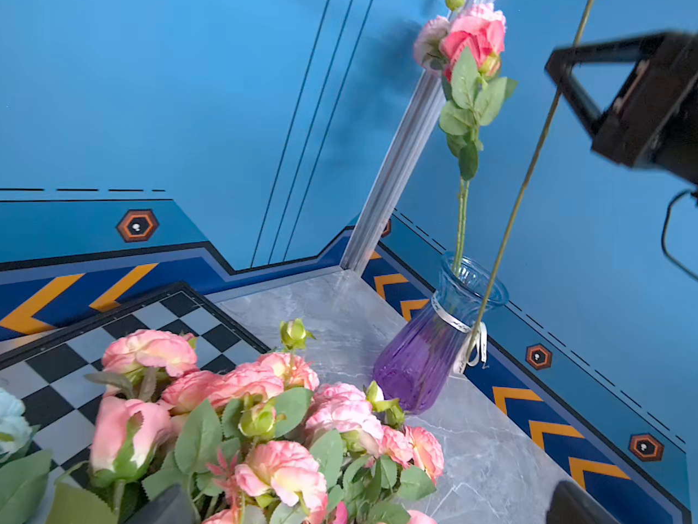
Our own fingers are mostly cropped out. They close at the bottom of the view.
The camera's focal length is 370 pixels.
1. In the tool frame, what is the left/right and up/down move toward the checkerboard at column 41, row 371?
Left by 30.8 cm and down by 12.8 cm
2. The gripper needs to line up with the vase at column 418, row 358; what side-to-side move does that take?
Right by 6.4 cm
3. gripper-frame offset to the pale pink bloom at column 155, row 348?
Left by 19.7 cm, down by 10.5 cm and forward by 21.6 cm
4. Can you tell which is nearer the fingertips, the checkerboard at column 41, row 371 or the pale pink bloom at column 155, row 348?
The pale pink bloom
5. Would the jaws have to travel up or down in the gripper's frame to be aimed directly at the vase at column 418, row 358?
Down
